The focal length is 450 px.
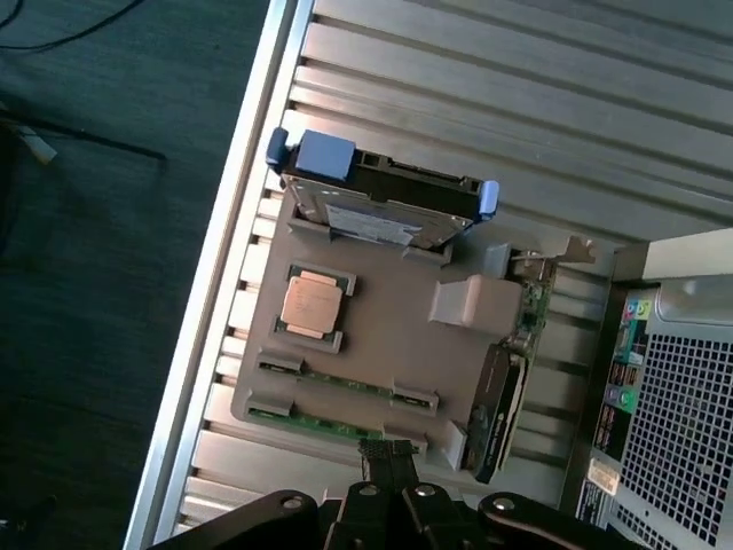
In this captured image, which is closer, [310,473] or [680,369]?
[680,369]

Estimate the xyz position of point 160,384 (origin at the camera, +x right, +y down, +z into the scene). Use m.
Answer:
(-0.546, 0.278, 1.198)

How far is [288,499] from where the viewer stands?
9.9cm

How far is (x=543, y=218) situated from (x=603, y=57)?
15.7 centimetres

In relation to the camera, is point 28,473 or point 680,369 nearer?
point 680,369

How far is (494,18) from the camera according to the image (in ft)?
1.31

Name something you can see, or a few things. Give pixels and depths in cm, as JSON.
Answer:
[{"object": "grey holder", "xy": [389, 332], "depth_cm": 37.3}, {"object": "square processor chip", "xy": [310, 305], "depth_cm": 35.8}]

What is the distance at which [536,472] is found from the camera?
14.90 inches

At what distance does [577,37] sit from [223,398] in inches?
17.40

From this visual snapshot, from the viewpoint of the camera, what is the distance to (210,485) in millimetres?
372

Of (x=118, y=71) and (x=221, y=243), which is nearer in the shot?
(x=221, y=243)

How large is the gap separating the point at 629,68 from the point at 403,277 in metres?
0.28

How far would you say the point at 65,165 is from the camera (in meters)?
1.24

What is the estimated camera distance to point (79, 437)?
118.7 cm

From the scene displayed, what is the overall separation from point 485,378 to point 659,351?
4.83 inches

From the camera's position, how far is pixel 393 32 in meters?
0.39

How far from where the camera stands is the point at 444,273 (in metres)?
0.38

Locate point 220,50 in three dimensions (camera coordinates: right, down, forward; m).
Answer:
(-0.411, -0.649, 1.267)
